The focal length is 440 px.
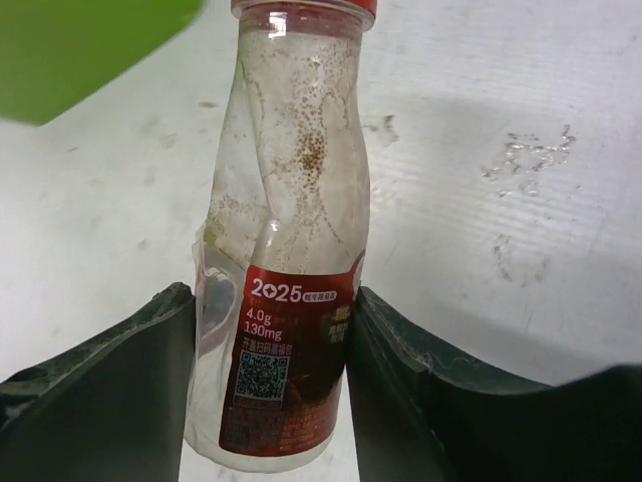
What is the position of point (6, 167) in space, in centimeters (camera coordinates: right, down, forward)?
(-30.8, -7.2, 39.6)

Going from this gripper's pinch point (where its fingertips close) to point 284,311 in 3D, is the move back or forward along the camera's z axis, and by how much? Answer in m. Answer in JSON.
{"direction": "back", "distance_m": 0.037}

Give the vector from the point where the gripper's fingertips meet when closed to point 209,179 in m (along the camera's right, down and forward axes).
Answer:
(-0.057, -0.059, 0.134)

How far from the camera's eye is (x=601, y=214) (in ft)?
0.626

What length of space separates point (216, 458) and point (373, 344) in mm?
55

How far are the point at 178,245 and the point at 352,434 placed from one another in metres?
0.163

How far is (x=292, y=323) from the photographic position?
0.112 meters

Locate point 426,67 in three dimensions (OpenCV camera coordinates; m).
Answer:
(0.053, -0.087, 0.224)

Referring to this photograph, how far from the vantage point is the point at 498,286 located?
8.11 inches

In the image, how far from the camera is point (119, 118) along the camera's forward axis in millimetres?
325

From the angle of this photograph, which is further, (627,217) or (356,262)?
(627,217)

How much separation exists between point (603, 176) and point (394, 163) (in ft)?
0.292

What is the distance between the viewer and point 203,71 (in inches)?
11.39

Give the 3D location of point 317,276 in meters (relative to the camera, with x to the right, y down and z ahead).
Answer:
(-0.001, 0.009, 0.113)

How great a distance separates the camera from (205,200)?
28.3cm

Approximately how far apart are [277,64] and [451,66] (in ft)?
0.453

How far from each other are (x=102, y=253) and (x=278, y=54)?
27.5 centimetres

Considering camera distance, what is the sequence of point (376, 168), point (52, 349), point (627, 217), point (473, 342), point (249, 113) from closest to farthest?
point (249, 113)
point (627, 217)
point (473, 342)
point (376, 168)
point (52, 349)

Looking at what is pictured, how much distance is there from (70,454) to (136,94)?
1.032 ft

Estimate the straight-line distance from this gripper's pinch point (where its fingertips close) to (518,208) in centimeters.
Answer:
12.4

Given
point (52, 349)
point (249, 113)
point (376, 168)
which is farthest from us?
point (52, 349)

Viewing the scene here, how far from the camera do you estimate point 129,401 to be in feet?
0.255

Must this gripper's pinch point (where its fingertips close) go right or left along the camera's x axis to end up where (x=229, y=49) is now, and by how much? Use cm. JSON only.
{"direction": "left", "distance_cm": 4.3}

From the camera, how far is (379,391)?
100mm

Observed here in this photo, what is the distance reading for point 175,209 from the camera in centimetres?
29.5

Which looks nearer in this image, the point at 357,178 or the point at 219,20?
the point at 357,178

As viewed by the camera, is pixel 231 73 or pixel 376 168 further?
pixel 231 73
